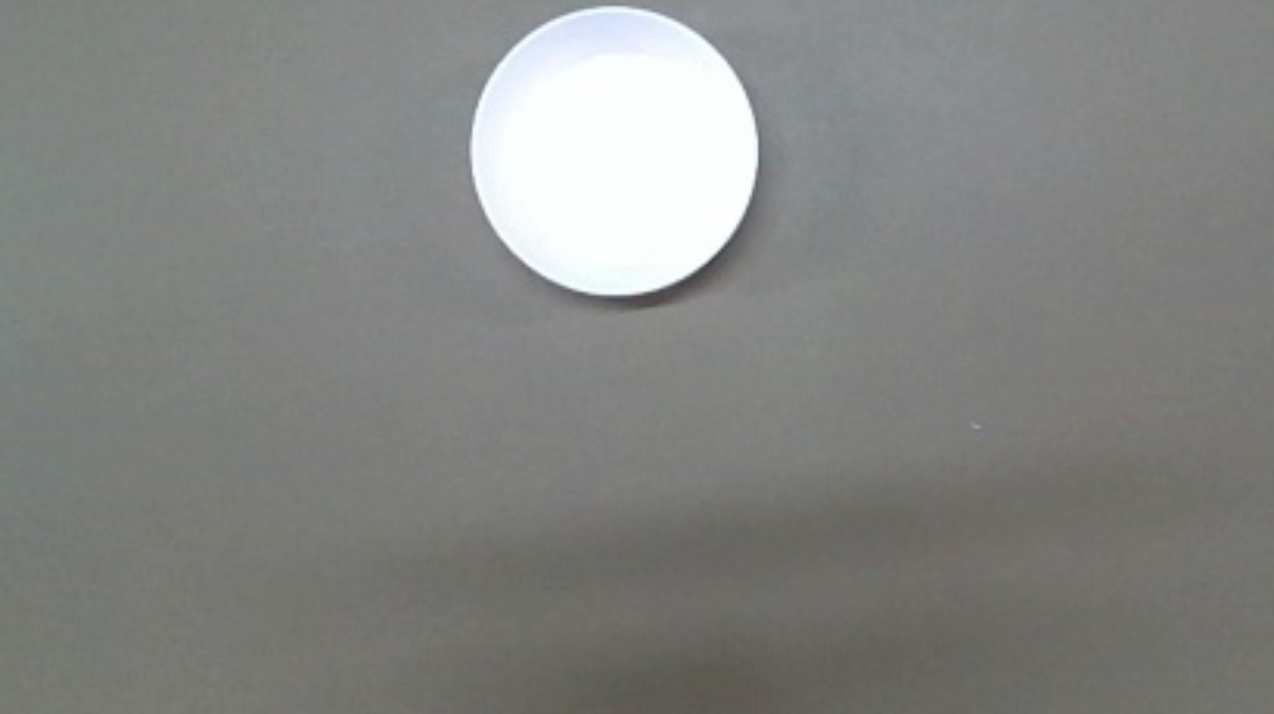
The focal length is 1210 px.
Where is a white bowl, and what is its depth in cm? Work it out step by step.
Pixel: (610, 138)
Opposite edges: (512, 49), (717, 253)
Apparent size = √((717 - 512)² + (253 - 49)²) = 289 px
Actual size ≈ 12.6 cm
Distance = focal length · actual size / apparent size = 1210 · 12.6 / 289 = 52.8 cm
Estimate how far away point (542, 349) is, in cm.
54.6
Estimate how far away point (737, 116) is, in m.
0.53
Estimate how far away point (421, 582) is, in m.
0.55
